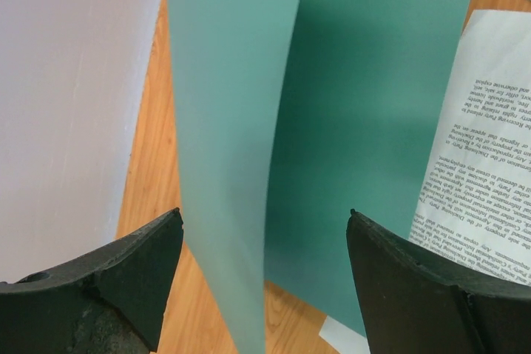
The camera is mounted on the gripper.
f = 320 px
The thin teal card folder lies roughly 0.189 meters from the fingertips.
For alignment with the printed page at (x=495, y=215), the direction of travel is right.
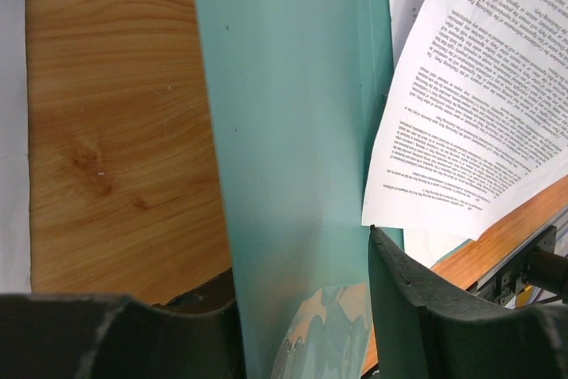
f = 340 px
The sheet at (x=10, y=88) lies roughly 0.158 meters from the fingertips.
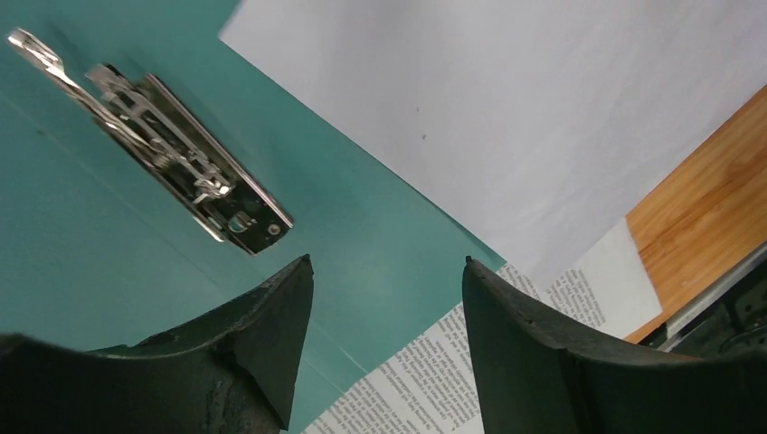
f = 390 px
The small shiny metal fastener at (x=142, y=115) lies roughly 0.131 meters from the fingertips.
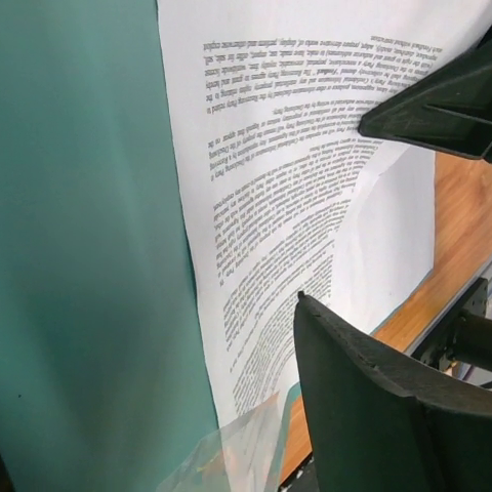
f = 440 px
The sheet at (x=296, y=99) lies roughly 0.132 meters from the fingertips.
